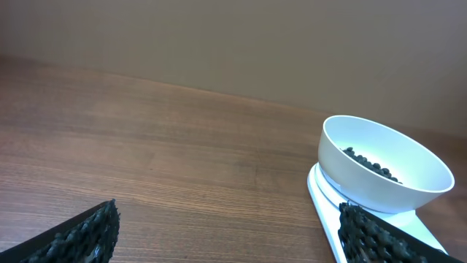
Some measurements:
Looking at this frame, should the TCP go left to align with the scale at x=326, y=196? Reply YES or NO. NO
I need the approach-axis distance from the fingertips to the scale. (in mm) 183mm
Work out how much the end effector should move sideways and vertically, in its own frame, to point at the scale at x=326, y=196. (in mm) 127mm to the right / 151mm down
